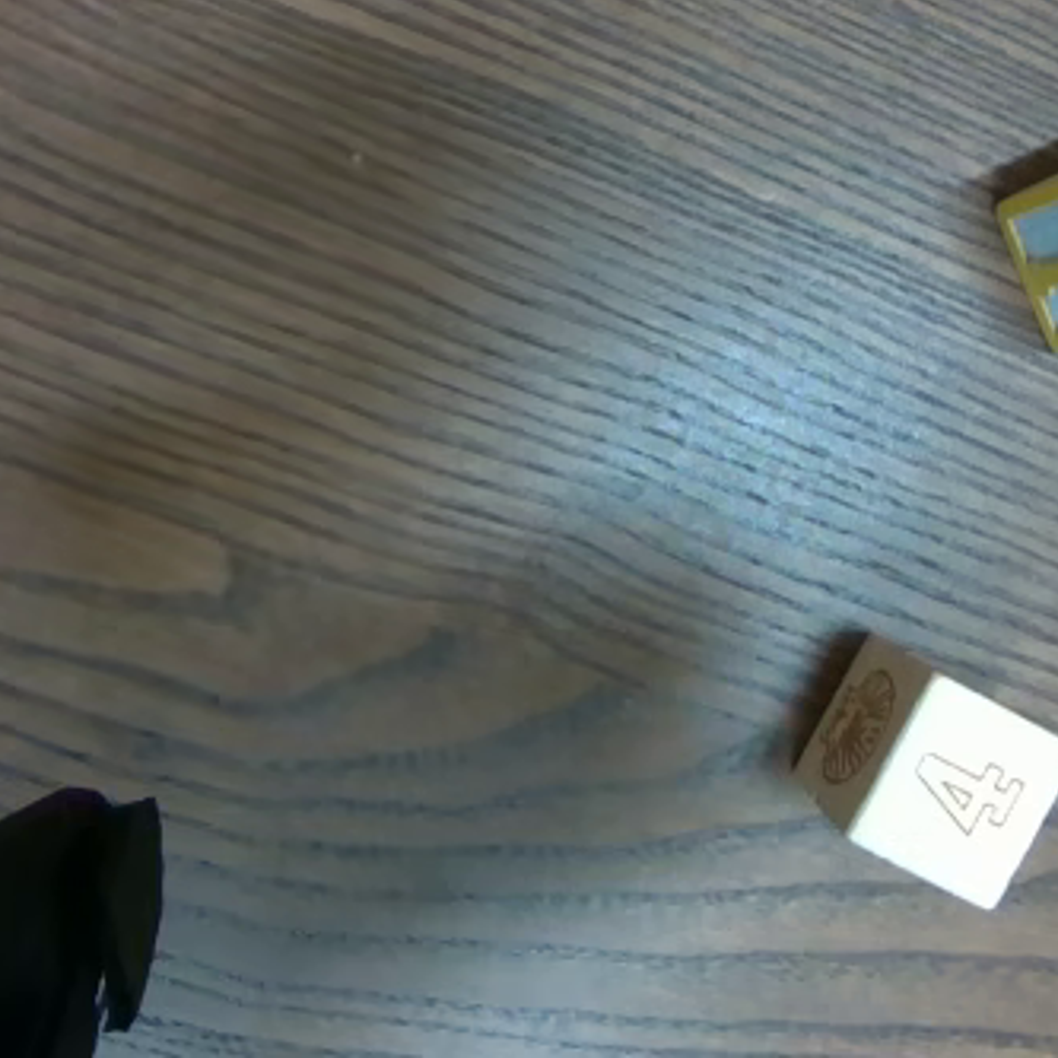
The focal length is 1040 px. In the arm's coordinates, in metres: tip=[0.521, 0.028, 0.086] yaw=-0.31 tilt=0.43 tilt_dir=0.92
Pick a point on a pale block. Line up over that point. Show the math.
Pale block: at (932, 773)
Going straight down, the gripper lands at: (548, 656)
Offset right in the picture ≈ 0.058 m
Offset up in the picture ≈ -0.014 m
Picture right, in the arm's axes = (cos(yaw), sin(yaw)) = (cos(-0.31), sin(-0.31)) = (0.952, -0.305)
Picture up, in the arm's axes = (-sin(yaw), cos(yaw)) = (0.305, 0.952)
Move = offset right × picture right + offset up × picture up = 0.058 × (0.952, -0.305) + (-0.014) × (0.305, 0.952) = (0.051, -0.031) m
Target = tip + move = (0.521, 0.028) + (0.051, -0.031) = (0.572, -0.003) m
Distance to move = √(0.051² + (-0.031)²) = 0.060 m
Already lined up (within 0.02 m)? 0.060 ≥ 0.02, so no
